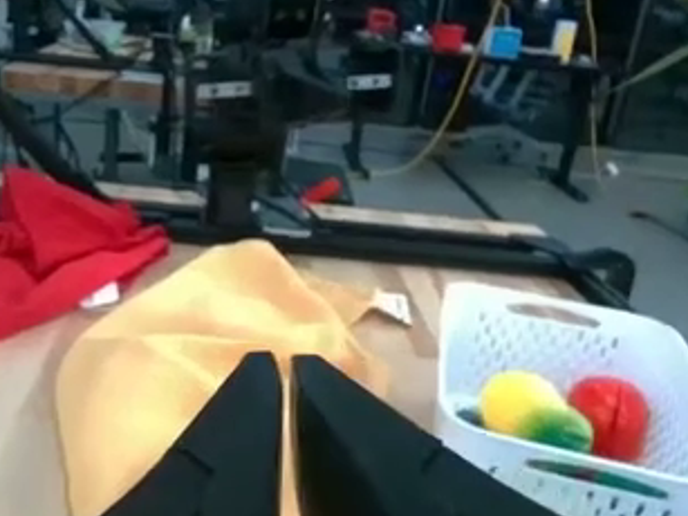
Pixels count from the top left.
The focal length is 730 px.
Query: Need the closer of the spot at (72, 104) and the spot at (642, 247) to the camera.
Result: The spot at (72, 104)
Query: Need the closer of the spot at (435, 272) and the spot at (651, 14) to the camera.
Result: The spot at (435, 272)
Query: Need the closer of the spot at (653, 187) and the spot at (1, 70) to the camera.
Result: The spot at (1, 70)
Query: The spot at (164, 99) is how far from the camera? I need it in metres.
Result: About 1.64m
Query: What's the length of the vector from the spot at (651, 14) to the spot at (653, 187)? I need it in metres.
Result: About 1.16m
